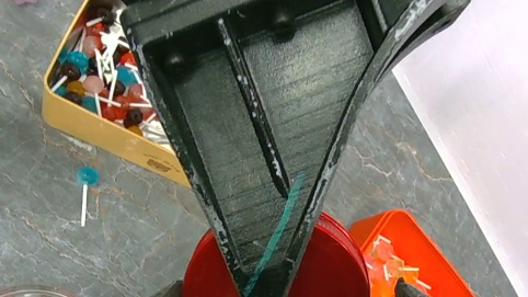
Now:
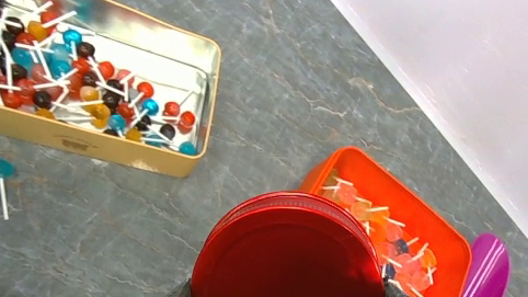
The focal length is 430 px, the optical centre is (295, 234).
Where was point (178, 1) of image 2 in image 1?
hidden
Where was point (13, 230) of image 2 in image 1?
[87, 237]
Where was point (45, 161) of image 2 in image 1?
[125, 175]
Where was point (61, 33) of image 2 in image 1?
hidden
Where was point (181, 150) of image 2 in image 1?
hidden
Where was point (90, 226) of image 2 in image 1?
[156, 244]
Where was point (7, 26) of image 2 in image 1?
[118, 45]
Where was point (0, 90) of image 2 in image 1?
[101, 102]
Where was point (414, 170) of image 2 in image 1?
[442, 236]
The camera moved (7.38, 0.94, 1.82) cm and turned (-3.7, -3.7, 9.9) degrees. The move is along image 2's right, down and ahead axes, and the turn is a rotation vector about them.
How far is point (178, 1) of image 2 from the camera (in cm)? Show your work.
Same point in image 1: hidden, so can't triangulate
Depth by eye ≈ 42.5 cm
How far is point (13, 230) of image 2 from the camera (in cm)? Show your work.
Same point in image 1: (87, 237)
Lens distortion: small
With the camera's turn undone = (87, 237) rotated by (3.7, 3.7, -9.9) degrees = (121, 242)
Disparity in x = 121 − 13 = 108 px
Pixels from centre = 121 − 295 = -174 px
Depth = (focal length × move right − pixels from centre × move ahead) / disparity = (430 × 7.38 − (-174) × 1.82) / 108 = (3173.4 − (-316.68)) / 108 = 3490.08 / 108 = 32.3 cm
